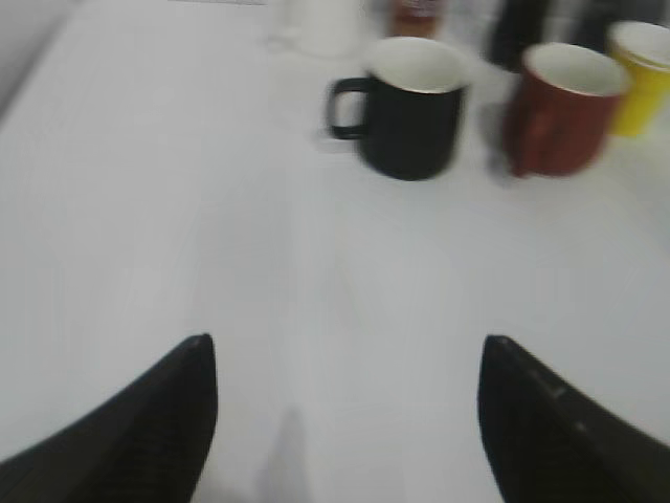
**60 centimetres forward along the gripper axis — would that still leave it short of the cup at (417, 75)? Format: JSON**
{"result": false}

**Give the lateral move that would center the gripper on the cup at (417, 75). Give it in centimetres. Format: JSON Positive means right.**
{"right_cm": 6.4}

